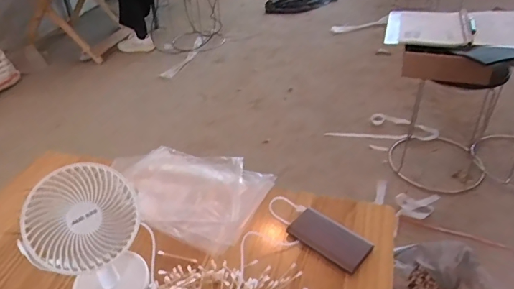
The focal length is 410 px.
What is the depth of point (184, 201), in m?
0.79
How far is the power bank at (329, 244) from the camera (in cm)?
68.0
